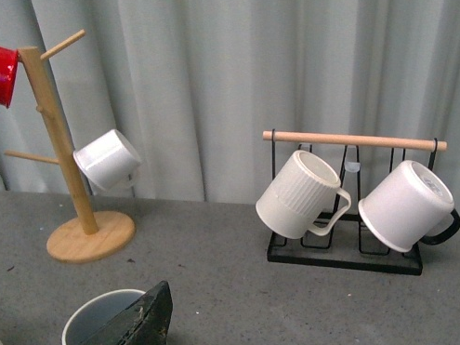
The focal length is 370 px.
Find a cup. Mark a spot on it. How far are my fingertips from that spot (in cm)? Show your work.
Where the fingertips would meet: pixel (315, 291), depth ≈ 10.0 cm
Cup: pixel (307, 185), depth ≈ 46.1 cm
Forward = object depth - fingertip depth = 46.1 - 10.0 = 36.1 cm
Right of the fingertips ≈ 1.8 cm
Down from the fingertips ≈ -5.1 cm
Straight-line distance = √(forward² + right² + down²) = √(36.1² + 1.8² + (-5.1)²) = 36.5 cm
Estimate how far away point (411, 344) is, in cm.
42.2
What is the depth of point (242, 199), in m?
0.70
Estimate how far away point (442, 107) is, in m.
0.60
